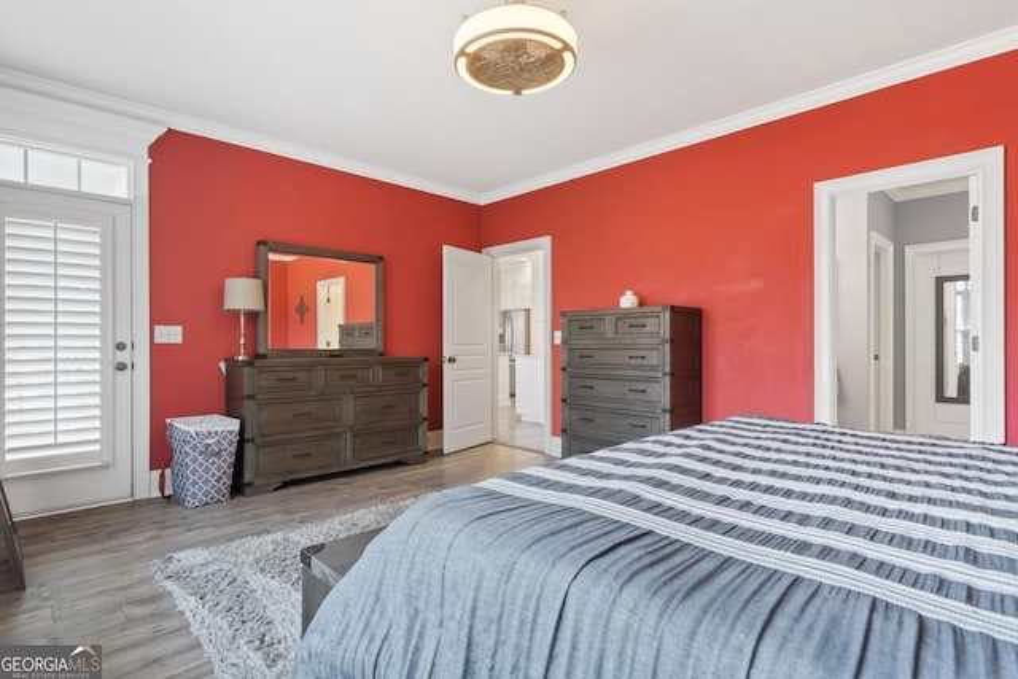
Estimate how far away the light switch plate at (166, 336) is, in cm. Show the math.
Edge pixels: (153, 334), (183, 334)
Real size ≈ 20.7 cm
Apparent size = 183 - 153 = 30 px
Focal length ≈ 520 px
Distance = focal length · real size / apparent size = 520 · 20.7 / 30 = 358.8 cm
